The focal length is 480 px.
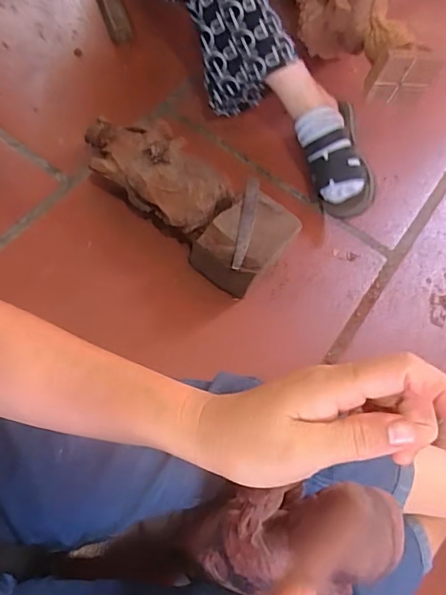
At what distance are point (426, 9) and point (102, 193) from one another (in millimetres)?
909

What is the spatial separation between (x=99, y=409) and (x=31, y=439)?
17.0 cm

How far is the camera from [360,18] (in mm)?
855

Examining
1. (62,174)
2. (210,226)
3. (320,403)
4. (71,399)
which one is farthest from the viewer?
(62,174)

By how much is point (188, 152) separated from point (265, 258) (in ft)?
0.73

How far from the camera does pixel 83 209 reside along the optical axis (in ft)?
2.52

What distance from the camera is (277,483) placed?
0.824ft

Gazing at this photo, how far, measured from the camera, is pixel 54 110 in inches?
34.20

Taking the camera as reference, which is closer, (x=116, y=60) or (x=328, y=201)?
(x=328, y=201)

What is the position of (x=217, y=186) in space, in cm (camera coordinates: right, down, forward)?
(-1.6, -17.4, 76.7)

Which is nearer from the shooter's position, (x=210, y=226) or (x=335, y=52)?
(x=210, y=226)

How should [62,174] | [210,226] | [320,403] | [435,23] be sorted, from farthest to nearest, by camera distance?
[435,23] > [62,174] > [210,226] > [320,403]

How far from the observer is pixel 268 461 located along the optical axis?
0.807 ft

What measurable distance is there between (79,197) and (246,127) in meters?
0.39

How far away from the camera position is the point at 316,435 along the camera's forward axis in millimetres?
244

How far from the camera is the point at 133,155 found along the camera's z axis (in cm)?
76.0

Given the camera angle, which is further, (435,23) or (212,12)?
(435,23)

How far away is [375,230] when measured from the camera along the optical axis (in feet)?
2.98

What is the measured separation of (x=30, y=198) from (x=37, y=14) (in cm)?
48.4

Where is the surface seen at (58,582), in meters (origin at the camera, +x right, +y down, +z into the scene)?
(-0.156, 0.267, 0.427)

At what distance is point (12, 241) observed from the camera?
2.422 ft

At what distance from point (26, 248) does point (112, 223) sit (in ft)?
0.47

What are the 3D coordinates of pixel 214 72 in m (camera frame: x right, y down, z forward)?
(-0.022, -0.389, 0.849)
